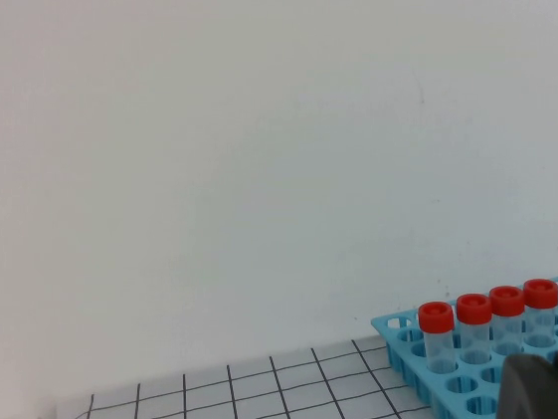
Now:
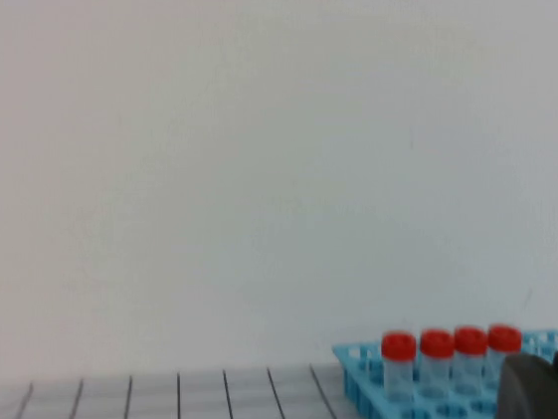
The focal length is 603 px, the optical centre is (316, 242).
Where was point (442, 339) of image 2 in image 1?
[478, 303]
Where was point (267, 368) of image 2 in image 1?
[311, 349]
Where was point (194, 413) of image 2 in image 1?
[248, 402]
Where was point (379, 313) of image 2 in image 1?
[413, 278]
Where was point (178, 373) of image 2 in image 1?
[228, 365]
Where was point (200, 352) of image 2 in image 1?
[245, 341]
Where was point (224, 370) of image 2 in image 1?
[270, 356]
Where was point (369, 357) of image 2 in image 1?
[409, 327]
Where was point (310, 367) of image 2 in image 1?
[353, 342]
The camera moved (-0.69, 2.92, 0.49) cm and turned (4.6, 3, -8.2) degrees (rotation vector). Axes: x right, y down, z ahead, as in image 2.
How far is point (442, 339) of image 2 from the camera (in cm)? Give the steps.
Match in image 1: (478, 303)
Lens distortion: small
Without the rotation = (478, 303) rotated by (-4.6, -3, 8.2) degrees = (433, 372)
Parallax in y = 372 - 339 = 33 px
Pixels from centre = 372 - 242 = 130 px
Depth = (focal length · move down - pixels from centre · move ahead) / parallax = (603 · 2.92 - 130 · 0.49) / 33 = (1760.76 - 63.7) / 33 = 1697.06 / 33 = 51.4 cm
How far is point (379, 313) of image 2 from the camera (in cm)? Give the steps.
Match in image 1: (413, 278)
Lens distortion: small
Without the rotation = (413, 278) rotated by (-4.6, -3, 8.2) degrees = (372, 338)
Parallax in y = 338 - 313 = 25 px
Pixels from centre = 338 - 242 = 96 px
Depth = (focal length · move down - pixels from centre · move ahead) / parallax = (603 · 2.92 - 96 · 0.49) / 25 = (1760.76 - 47.04) / 25 = 1713.72 / 25 = 68.5 cm
